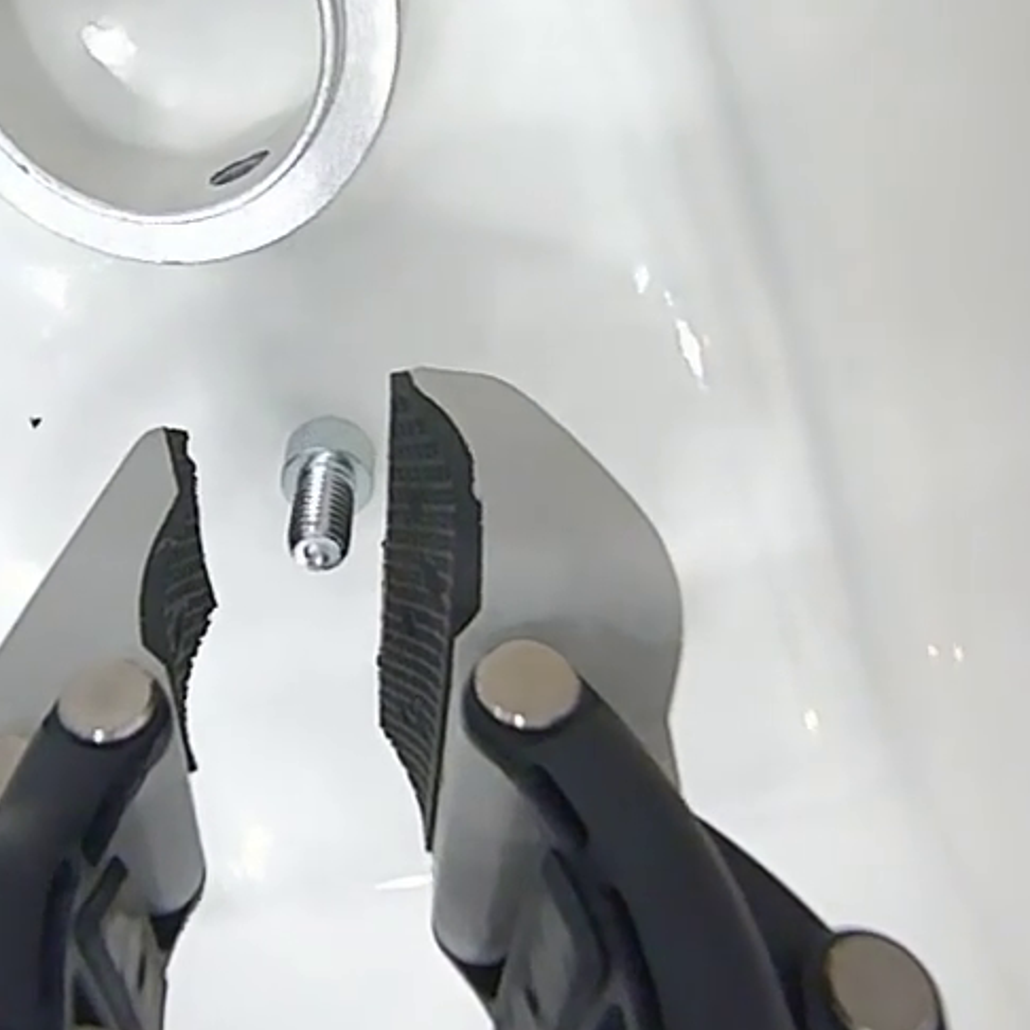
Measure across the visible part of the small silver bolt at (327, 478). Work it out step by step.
Actual size ≈ 2.1 cm
Edge pixels: (327, 416), (327, 571)
Size in pixels = 571 - 416 = 155 px
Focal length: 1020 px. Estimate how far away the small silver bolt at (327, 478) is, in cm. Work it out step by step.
Distance from the camera = focal length × actual size / size in pixels = 1020 × 2.1 / 155 = 13.8 cm
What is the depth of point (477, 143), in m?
0.115
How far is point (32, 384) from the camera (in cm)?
14.1
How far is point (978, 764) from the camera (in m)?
0.176
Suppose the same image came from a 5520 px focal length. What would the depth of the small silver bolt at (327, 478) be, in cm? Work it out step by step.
Distance from the camera = focal length × actual size / size in pixels = 5520 × 2.1 / 155 = 74.8 cm
